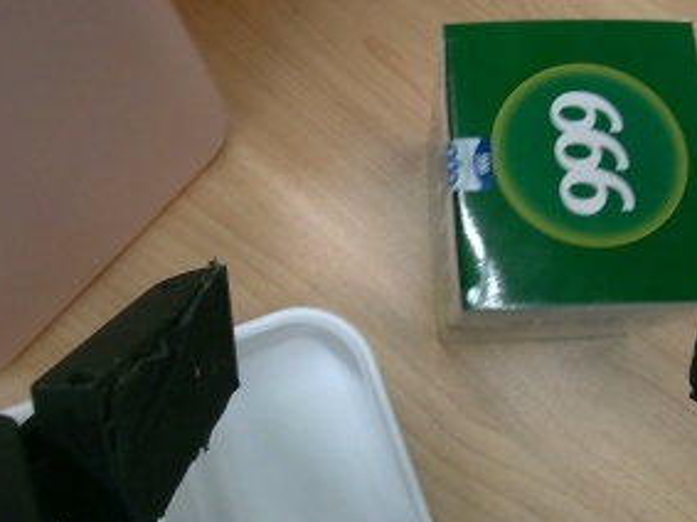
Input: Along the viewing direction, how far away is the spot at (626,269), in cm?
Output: 12.9 centimeters or so.
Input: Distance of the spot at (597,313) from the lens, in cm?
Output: Maybe 13.7 centimeters.
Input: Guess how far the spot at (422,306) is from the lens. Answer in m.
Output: The depth is 0.209 meters.
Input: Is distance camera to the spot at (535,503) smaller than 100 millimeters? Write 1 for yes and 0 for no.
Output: 0
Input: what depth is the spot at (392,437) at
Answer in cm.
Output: Its depth is about 19.4 centimeters.
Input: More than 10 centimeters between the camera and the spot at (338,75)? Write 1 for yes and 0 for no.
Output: 1
